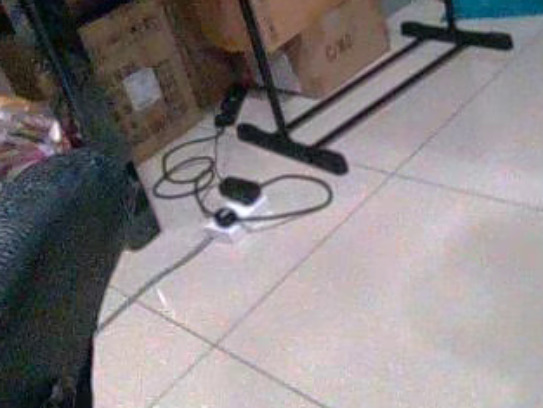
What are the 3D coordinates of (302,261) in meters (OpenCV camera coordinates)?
(0.061, 0.103, 1.311)

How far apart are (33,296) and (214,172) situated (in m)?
1.56

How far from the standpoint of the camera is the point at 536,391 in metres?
0.98

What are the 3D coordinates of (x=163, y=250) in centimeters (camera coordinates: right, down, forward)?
(-21.2, 9.3, 144.9)

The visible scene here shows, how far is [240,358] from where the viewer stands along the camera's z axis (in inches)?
45.93

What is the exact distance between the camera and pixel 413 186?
1.40 m

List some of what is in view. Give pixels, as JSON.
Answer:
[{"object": "tiled floor", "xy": [458, 247]}]

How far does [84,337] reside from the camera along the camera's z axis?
8.4 cm

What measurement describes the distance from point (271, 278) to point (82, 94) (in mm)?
486

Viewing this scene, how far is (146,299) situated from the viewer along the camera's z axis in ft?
4.40

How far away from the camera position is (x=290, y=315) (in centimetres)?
121.2

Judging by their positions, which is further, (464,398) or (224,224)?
(224,224)

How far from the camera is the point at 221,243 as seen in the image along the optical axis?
141.4cm

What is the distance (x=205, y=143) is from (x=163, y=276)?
0.46 meters

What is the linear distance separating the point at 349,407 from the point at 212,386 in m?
0.23

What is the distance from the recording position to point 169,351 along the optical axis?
121.9cm
